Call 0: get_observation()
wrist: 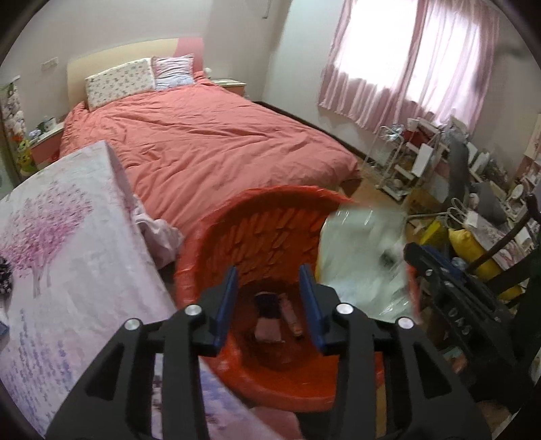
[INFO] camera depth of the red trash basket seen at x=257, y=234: 12.1 inches
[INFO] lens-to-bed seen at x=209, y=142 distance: 34.2 inches
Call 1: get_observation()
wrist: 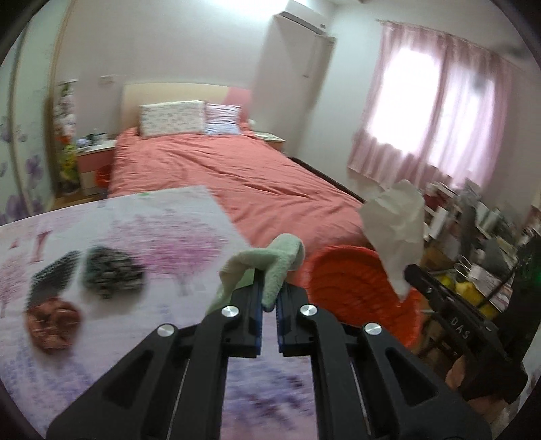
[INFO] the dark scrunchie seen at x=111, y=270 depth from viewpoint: 8.4 inches
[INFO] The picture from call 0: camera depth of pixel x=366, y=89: 67.4 inches
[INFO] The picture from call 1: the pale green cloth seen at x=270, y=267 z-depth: 4.0 inches
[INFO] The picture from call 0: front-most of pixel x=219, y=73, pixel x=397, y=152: pixel x=397, y=152
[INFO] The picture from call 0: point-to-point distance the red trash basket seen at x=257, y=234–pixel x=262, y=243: 0.9 inches
